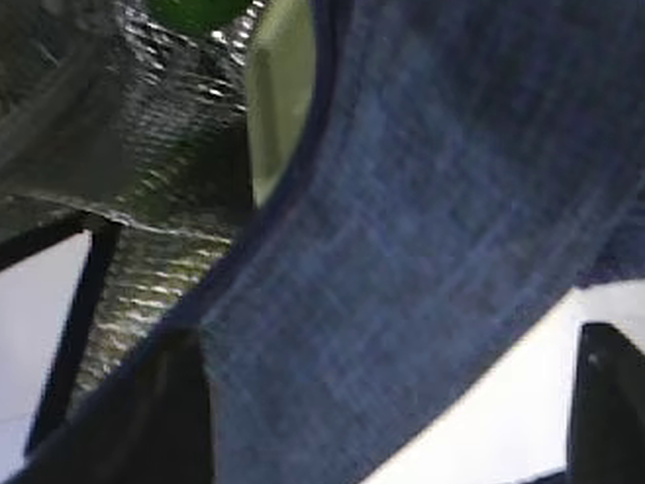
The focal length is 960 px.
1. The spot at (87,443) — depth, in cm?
9.3 cm.
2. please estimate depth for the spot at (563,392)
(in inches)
11.4 in.
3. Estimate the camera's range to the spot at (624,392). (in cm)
9.8 cm.
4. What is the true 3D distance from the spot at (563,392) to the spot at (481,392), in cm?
3.4 cm.
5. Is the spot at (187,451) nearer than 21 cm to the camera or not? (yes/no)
Yes.
